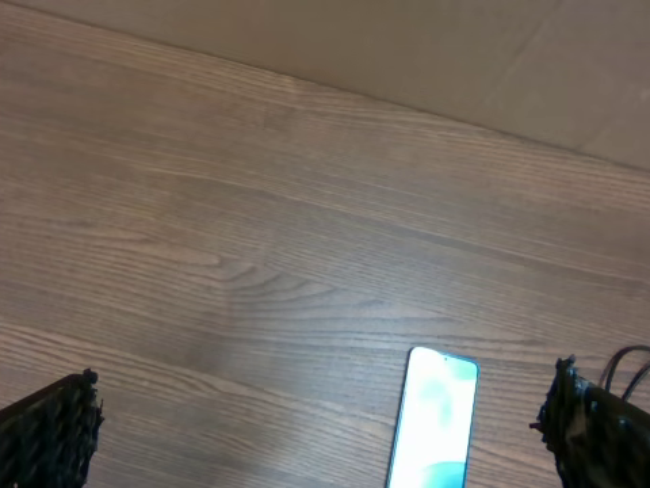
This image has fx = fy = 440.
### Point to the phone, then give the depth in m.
x=436, y=420, 0.456 metres

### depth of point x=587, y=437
roughly 0.083 metres

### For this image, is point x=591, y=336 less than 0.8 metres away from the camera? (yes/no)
yes

